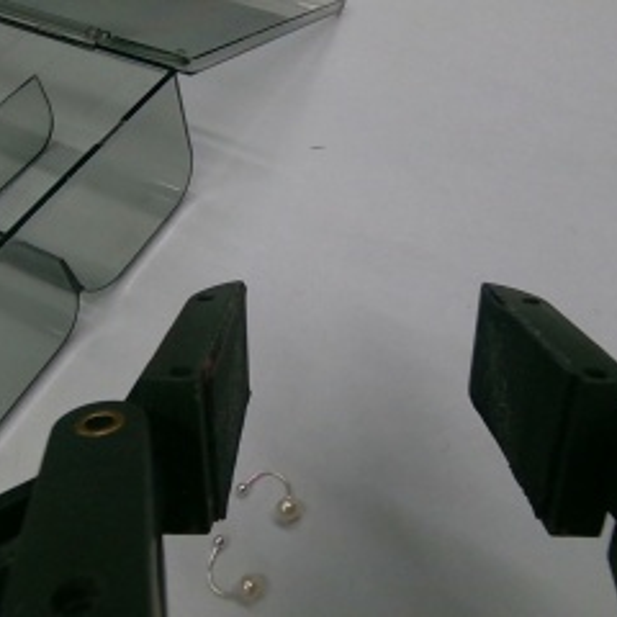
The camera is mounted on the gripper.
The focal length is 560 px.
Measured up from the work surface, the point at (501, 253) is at 0.0 centimetres.
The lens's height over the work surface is 14.4 centimetres.
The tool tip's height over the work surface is 4.4 centimetres.
